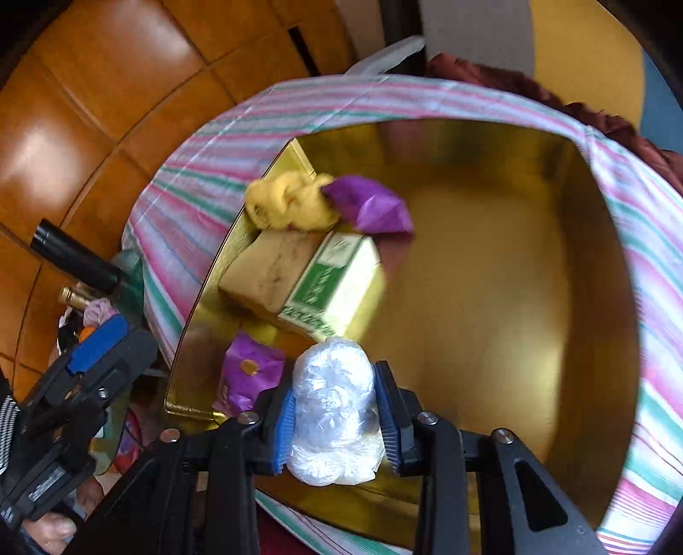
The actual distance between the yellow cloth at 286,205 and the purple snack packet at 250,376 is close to 0.128 m.
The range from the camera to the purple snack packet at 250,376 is 0.151 m.
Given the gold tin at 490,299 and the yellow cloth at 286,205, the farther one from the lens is the yellow cloth.
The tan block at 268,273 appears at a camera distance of 0.178 m.
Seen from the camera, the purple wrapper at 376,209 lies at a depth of 0.169 m.
